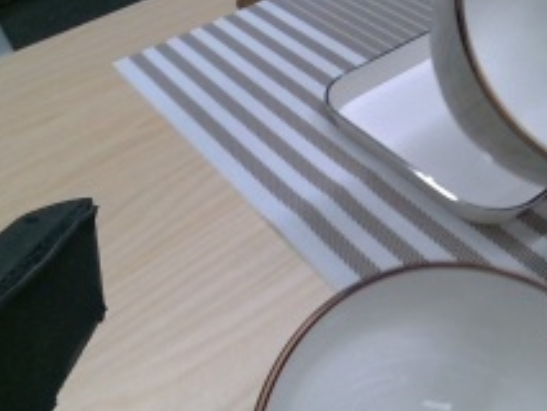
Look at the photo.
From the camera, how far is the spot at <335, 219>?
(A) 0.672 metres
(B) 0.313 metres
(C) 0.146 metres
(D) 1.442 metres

(B) 0.313 metres

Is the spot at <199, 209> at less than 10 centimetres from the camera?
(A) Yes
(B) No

(B) No

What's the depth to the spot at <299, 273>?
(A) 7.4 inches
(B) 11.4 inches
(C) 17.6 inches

(B) 11.4 inches

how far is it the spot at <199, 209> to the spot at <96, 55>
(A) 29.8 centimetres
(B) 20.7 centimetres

(B) 20.7 centimetres

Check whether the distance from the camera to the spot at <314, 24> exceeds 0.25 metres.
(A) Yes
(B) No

(A) Yes

